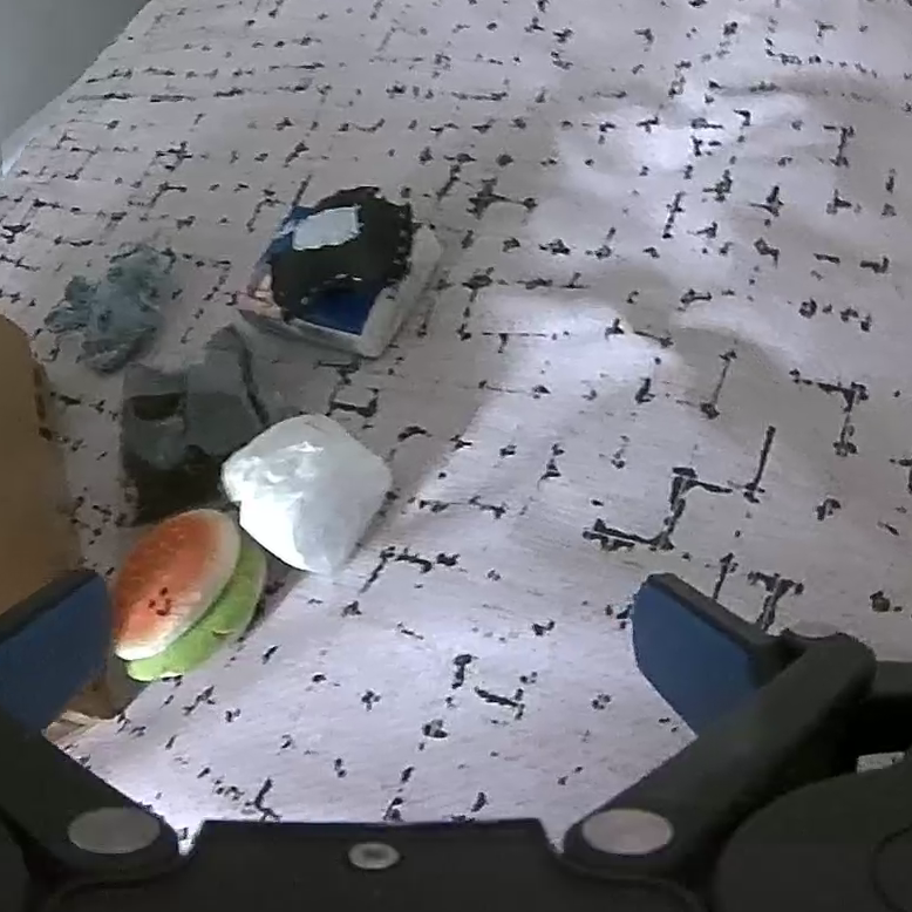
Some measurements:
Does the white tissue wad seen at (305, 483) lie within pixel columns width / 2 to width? no
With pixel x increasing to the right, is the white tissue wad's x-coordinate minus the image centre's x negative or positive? negative
